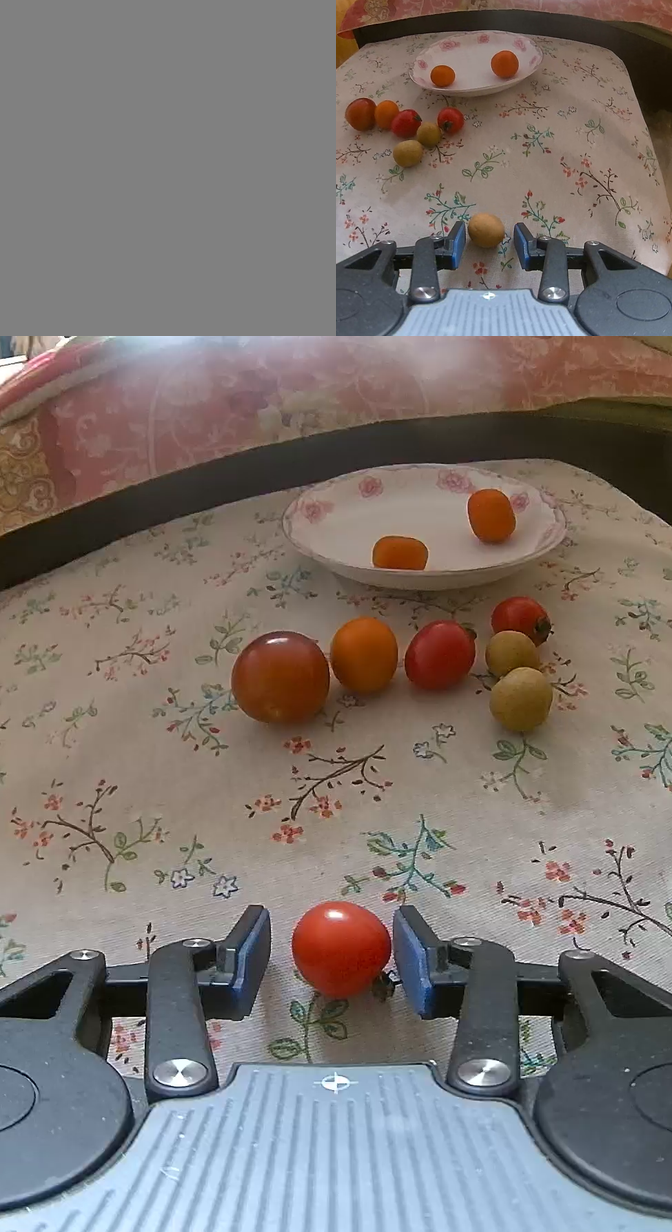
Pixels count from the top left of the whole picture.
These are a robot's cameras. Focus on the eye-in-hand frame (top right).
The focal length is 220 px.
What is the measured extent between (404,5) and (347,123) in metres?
0.315

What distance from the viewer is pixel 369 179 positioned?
7.89 inches

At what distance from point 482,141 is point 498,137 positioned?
1.6cm

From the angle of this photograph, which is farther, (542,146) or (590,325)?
(542,146)

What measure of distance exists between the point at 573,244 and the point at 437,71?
245 millimetres

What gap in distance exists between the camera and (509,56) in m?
0.252

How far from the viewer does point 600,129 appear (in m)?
0.225

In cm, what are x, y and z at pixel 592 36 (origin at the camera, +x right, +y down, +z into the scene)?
(17.0, -24.7, 34.0)

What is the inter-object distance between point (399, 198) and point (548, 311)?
0.178 metres

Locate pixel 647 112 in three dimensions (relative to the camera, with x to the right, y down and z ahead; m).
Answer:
(0.403, -0.156, 0.508)

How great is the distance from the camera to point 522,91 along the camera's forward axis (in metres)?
0.269

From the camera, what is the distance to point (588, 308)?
4.8cm

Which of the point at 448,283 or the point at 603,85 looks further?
the point at 603,85

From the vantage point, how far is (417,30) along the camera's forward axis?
39.7 cm

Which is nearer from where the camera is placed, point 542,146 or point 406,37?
point 542,146

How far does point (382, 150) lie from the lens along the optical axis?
0.726 ft

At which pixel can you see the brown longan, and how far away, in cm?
(486,230), 13.4 cm

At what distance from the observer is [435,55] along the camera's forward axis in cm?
30.4
